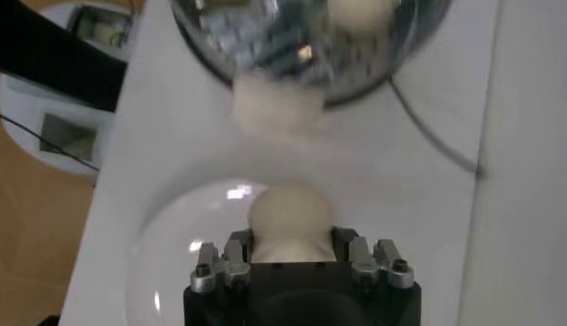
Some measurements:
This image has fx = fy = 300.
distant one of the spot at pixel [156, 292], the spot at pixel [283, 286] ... The spot at pixel [156, 292].
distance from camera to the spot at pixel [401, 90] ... 508 millimeters.
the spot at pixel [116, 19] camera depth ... 1071 millimeters.
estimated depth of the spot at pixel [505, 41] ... 525 millimeters.
